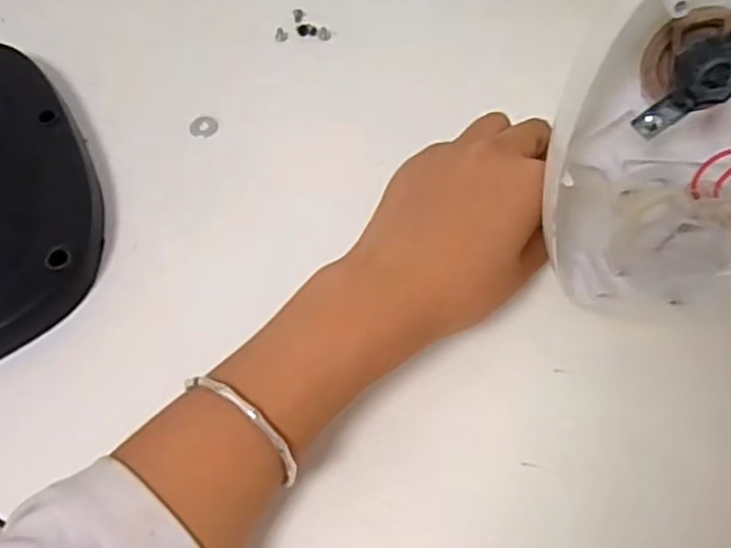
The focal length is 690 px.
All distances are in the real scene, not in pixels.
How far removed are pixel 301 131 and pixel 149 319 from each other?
14.2 cm

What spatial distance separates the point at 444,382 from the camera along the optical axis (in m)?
0.310

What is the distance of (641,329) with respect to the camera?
325 mm

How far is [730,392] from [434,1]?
292mm

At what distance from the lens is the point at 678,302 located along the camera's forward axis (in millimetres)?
329

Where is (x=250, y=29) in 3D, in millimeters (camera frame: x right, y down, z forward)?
(-74, -157, 430)

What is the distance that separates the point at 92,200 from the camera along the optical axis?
0.348 m

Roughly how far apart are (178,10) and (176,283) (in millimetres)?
204

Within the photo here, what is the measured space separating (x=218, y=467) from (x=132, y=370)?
0.324 feet

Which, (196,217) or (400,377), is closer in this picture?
(400,377)

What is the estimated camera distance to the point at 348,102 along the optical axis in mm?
411

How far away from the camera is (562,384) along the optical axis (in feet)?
1.026

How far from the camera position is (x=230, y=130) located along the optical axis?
39.5cm

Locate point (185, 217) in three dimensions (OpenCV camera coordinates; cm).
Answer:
(-9.8, -3.1, 36.6)

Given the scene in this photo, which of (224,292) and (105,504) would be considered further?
(224,292)

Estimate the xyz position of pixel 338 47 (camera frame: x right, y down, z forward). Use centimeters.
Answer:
(-1.8, -14.4, 42.8)

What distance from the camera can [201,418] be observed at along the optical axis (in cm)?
25.4

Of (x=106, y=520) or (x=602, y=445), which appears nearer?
(x=106, y=520)

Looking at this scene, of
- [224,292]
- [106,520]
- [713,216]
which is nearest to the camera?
[106,520]

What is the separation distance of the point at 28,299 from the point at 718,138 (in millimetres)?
314

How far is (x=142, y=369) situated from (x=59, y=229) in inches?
3.33

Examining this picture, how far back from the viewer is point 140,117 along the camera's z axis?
394 millimetres

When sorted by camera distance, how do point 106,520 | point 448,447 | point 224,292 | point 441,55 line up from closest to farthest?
point 106,520 → point 448,447 → point 224,292 → point 441,55
